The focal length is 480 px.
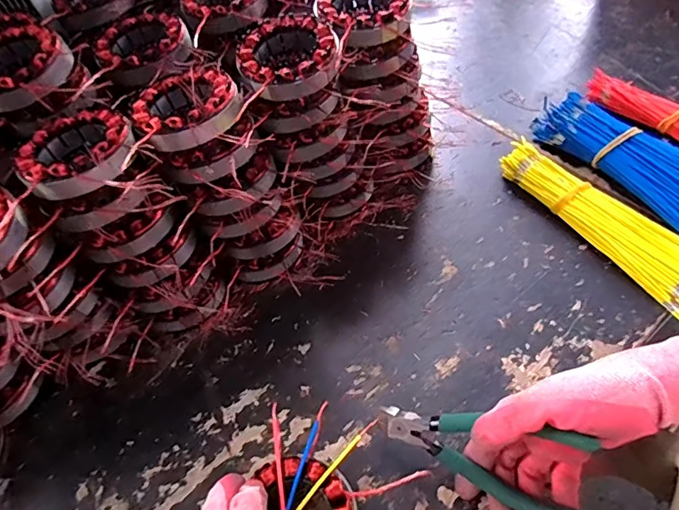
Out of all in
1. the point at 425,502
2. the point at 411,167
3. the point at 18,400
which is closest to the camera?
the point at 425,502

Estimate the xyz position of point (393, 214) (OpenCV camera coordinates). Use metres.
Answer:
(0.060, -0.045, 0.531)

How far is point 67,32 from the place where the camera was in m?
0.549

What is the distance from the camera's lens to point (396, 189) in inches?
21.43

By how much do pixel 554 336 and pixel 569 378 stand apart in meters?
0.139

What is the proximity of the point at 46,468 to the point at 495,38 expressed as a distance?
757 millimetres

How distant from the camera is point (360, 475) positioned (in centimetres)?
36.7

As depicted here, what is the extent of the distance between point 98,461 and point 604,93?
0.657 metres

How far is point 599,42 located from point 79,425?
78.7 centimetres

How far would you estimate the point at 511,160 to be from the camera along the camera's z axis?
52.1cm

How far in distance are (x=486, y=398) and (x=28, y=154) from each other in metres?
0.403

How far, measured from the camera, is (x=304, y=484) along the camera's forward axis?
0.341 metres

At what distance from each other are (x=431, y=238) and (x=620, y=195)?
0.205 meters

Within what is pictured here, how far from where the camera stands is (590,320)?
0.417 meters

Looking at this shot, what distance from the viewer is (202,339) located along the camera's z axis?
46.5cm

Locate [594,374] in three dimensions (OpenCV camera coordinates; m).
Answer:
(0.152, 0.071, 0.283)

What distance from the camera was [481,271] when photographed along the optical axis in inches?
18.43

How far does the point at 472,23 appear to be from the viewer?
74.4 centimetres

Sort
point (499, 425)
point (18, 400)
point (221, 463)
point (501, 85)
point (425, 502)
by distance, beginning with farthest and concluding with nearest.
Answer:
point (501, 85) > point (18, 400) > point (221, 463) > point (425, 502) > point (499, 425)

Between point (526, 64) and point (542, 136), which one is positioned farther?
point (526, 64)

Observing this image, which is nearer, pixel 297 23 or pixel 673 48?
pixel 297 23

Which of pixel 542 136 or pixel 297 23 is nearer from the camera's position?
pixel 297 23

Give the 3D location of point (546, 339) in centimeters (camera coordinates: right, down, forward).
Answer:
(18.0, 7.3, 41.3)
